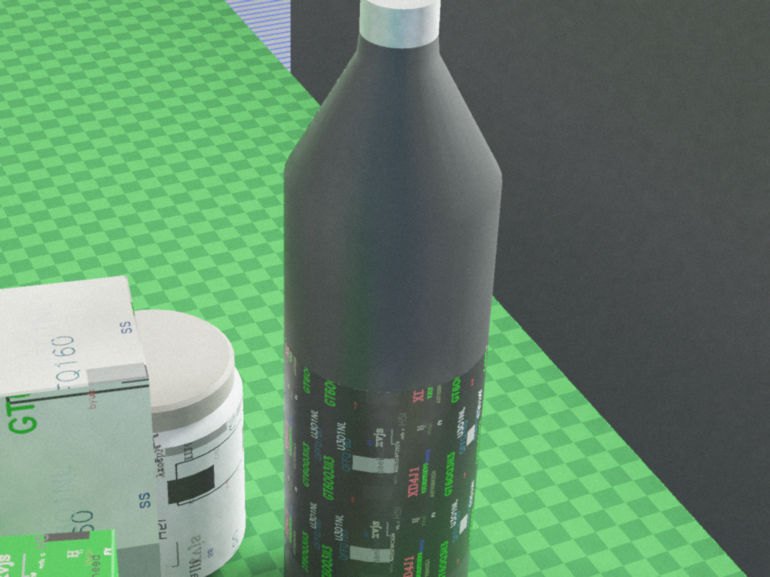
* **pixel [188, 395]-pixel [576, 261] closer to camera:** pixel [188, 395]
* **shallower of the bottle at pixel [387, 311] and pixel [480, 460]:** bottle at pixel [387, 311]
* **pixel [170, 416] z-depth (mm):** 716
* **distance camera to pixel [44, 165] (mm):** 1103
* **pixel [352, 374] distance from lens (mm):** 654
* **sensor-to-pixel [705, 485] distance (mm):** 1130
